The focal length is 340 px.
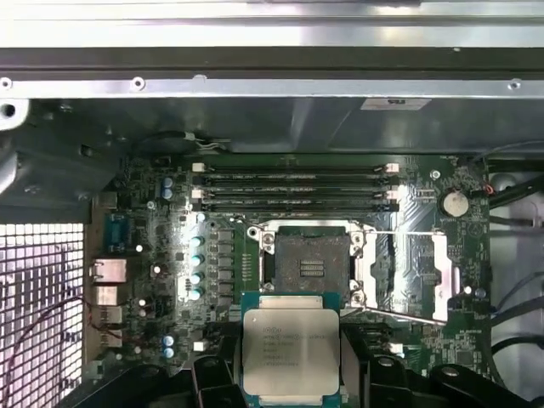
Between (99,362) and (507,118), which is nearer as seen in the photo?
(507,118)

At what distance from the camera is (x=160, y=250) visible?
27.1 centimetres

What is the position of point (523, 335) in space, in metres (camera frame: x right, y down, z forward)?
(0.209, 0.106, 0.277)

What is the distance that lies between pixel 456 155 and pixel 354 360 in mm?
217

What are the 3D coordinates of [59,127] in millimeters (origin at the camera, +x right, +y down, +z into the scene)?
(-101, -38, 157)

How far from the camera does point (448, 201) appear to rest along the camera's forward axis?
0.866ft

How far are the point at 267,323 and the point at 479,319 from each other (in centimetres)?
21.0

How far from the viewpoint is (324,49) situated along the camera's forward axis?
12.2 cm

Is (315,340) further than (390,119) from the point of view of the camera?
No

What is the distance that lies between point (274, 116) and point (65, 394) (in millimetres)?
216

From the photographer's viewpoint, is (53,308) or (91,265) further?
(91,265)

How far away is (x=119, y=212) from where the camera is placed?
270mm

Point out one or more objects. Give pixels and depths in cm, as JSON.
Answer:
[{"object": "open socket", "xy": [308, 266], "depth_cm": 26.7}, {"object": "motherboard", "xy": [154, 246], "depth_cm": 27.1}, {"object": "cpu", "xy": [291, 348], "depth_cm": 14.5}, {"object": "load plate", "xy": [442, 289], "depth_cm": 22.0}]

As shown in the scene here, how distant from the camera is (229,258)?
0.265 meters

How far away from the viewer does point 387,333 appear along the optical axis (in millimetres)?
253

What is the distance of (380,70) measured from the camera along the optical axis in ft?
0.400

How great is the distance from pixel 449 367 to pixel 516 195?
0.235m

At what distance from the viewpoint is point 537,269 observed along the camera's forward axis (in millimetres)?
279
